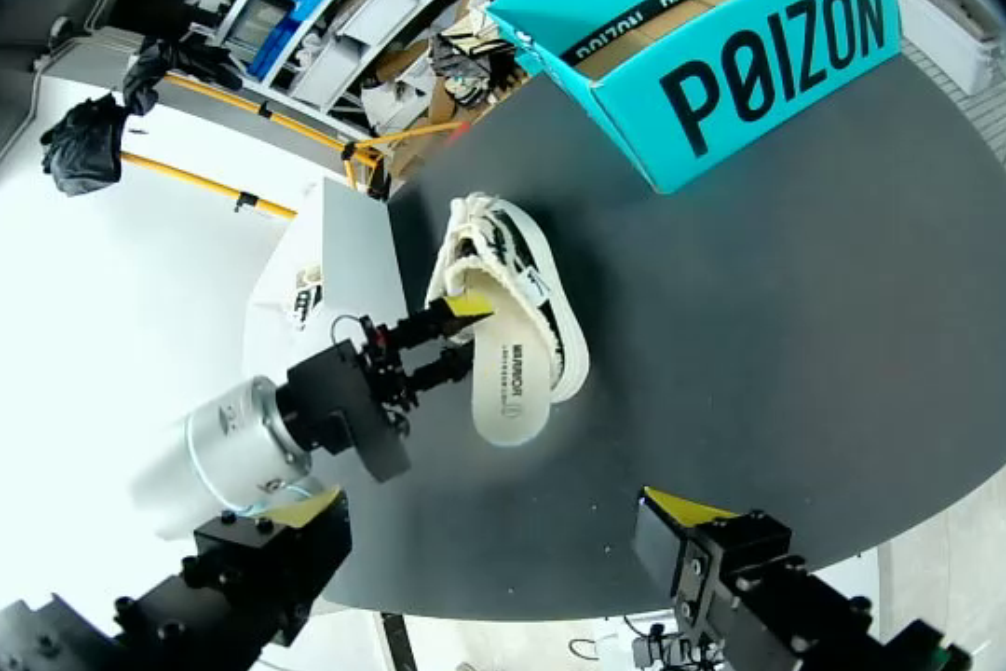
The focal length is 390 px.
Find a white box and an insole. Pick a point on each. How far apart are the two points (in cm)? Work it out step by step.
White box: at (332, 269), depth ≈ 47.7 cm
Insole: at (511, 373), depth ≈ 32.6 cm
Difference in the image plane ≈ 26.3 cm
Depth difference = 47.7 - 32.6 = 15.1 cm
Distance = sqrt(difference in the image plane^2 + depth difference^2) = sqrt(26.3^2 + 15.1^2) = 30.3 cm
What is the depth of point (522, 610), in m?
0.350
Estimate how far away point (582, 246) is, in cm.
38.4
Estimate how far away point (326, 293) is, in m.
0.449
